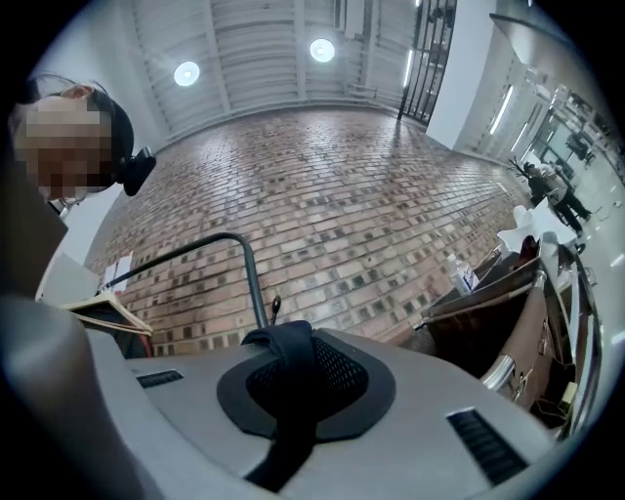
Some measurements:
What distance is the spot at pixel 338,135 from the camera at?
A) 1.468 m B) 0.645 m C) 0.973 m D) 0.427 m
A) 1.468 m

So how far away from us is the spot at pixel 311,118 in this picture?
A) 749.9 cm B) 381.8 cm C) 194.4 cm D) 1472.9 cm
C) 194.4 cm

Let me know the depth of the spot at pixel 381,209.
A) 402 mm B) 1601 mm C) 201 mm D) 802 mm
D) 802 mm

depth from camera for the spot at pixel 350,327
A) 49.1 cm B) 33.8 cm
A) 49.1 cm

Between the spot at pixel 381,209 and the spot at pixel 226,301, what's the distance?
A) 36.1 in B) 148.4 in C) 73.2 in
A) 36.1 in

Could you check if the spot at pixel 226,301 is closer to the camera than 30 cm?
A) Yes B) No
B) No

